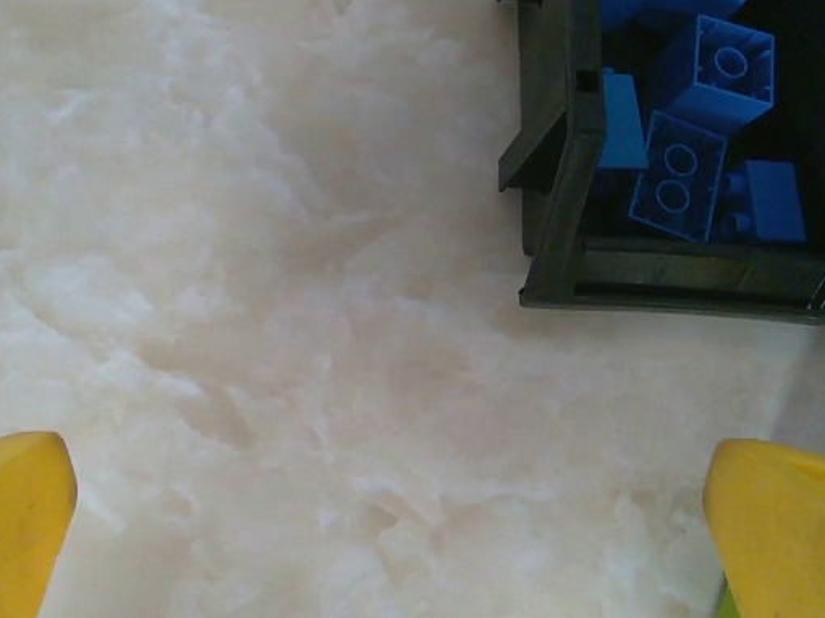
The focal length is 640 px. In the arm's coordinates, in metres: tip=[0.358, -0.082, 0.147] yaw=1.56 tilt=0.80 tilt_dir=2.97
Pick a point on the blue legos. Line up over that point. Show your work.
Blue legos: pixel (694, 86)
Where the gripper would land: (324, 462)
Error right in the picture ≈ 0.126 m
Error up in the picture ≈ 0.129 m
Picture right, in the arm's axes = (cos(yaw), sin(yaw)) = (cos(1.56), sin(1.56)) = (0.011, 1.000)
Picture up, in the arm's axes = (-sin(yaw), cos(yaw)) = (-1.000, 0.011)
Move = error right × picture right + error up × picture up = 0.126 × (0.011, 1.000) + 0.129 × (-1.000, 0.011) = (-0.128, 0.127) m
New position = tip + move = (0.358, -0.082) + (-0.128, 0.127) = (0.230, 0.045) m
Length of the move = √((-0.128)² + 0.127²) = 0.180 m
Lined up before the move (within 0.02 m)? 0.180 ≥ 0.02, so no
